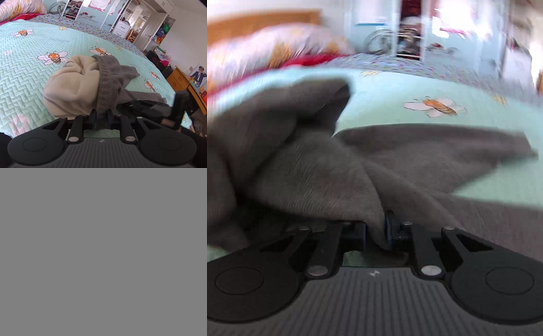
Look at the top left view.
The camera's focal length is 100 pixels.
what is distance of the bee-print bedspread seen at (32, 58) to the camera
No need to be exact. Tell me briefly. The bee-print bedspread seen at (32, 58) has a depth from the camera of 29 cm.
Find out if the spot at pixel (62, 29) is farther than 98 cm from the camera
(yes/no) No
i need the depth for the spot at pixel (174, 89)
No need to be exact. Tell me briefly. The spot at pixel (174, 89) is at a depth of 122 cm.
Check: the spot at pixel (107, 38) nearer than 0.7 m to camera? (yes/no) No
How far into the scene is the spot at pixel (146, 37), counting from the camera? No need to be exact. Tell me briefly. The distance from the camera to the spot at pixel (146, 37) is 245 cm.
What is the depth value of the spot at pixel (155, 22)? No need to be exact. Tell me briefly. The distance between the lens and the spot at pixel (155, 22) is 211 cm.
